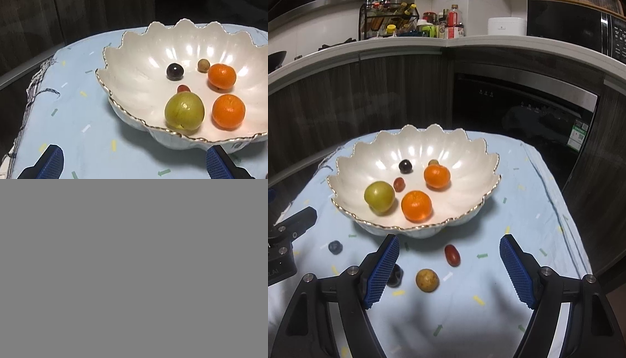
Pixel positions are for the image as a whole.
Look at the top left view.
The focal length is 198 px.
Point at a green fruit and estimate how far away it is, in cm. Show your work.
Location: (184, 111)
Edges: (166, 104), (203, 119)
Size in pixels = sqrt((203 - 166)^2 + (119 - 104)^2) = 40 px
True size: about 4.7 cm
Distance = focal length * true size / size in pixels = 198 * 4.7 / 40 = 23.3 cm
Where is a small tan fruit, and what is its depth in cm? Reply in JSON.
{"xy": [203, 65], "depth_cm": 32.0}
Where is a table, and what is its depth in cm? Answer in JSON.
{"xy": [79, 118], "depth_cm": 27.5}
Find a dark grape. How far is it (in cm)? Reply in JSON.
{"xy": [175, 71], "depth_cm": 30.9}
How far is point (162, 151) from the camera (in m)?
0.230
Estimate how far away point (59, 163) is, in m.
0.101
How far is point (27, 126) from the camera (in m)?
0.263
